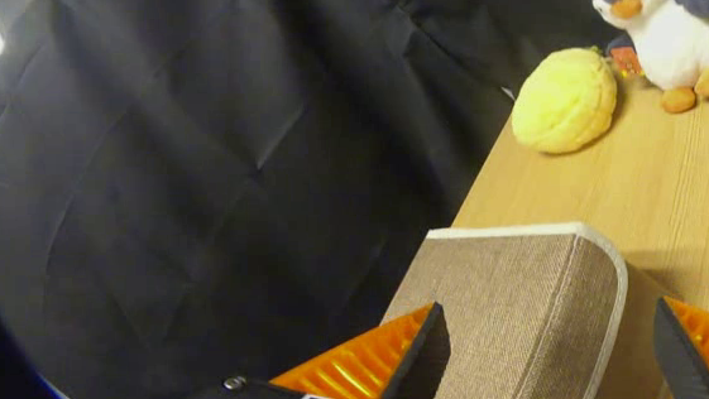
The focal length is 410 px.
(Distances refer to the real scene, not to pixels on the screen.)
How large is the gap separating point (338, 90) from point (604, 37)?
2.174 feet

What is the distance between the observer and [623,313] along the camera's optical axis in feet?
0.718

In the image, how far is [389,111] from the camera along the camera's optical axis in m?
1.080

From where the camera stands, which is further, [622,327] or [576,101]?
[576,101]

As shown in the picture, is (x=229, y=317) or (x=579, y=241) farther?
(x=229, y=317)

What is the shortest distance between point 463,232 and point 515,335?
0.127m

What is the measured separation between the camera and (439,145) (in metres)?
1.066

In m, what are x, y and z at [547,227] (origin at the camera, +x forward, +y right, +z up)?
(0.240, 0.119, -0.023)

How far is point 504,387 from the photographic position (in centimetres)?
20.3

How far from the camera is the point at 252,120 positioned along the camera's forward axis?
99.9 centimetres

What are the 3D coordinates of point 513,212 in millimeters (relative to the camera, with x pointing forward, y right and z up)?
(579, 232, -25)

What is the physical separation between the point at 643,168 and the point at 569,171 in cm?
12.2

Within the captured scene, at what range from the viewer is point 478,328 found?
9.74 inches

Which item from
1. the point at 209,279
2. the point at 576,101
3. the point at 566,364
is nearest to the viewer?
the point at 566,364

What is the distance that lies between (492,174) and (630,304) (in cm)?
47.3

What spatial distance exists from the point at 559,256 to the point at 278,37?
0.992 m

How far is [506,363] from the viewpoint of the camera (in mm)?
211

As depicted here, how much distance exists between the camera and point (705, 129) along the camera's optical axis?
322mm

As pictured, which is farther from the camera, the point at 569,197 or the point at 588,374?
the point at 569,197

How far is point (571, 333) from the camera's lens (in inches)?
8.03

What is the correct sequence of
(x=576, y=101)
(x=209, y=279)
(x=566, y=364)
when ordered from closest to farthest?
(x=566, y=364), (x=576, y=101), (x=209, y=279)

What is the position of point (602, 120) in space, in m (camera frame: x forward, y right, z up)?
(0.457, 0.316, 0.116)

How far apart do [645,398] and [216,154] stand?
37.98 inches
